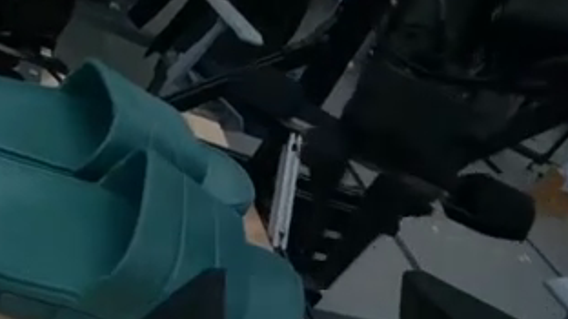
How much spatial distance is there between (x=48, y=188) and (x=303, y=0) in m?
2.02

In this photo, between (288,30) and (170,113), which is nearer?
(170,113)

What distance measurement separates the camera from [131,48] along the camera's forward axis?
9.991ft

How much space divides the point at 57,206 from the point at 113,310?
2.67 inches

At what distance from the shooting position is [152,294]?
27.4 cm

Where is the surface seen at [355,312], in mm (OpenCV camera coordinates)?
(284, 611, 2329)

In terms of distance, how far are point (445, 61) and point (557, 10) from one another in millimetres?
60

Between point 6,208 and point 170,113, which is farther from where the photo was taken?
point 170,113

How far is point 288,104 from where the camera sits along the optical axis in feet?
1.19

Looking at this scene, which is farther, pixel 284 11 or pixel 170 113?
pixel 284 11

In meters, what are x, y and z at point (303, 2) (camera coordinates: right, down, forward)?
(0.067, -0.578, 2.238)

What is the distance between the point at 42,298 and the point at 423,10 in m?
0.25

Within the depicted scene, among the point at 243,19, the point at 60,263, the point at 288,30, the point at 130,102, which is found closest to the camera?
the point at 60,263

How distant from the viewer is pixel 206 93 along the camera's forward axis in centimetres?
71.2

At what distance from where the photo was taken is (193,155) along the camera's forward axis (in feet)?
1.28

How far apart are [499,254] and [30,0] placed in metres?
3.73

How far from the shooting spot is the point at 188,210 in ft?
1.01

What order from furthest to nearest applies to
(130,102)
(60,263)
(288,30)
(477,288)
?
(477,288), (288,30), (130,102), (60,263)

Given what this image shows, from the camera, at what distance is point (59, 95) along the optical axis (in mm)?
380

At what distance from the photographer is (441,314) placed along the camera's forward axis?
85 millimetres

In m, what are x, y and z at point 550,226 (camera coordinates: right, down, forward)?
(2.052, 0.524, 4.594)

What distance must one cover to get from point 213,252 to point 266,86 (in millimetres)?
114

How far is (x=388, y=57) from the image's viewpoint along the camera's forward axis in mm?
342
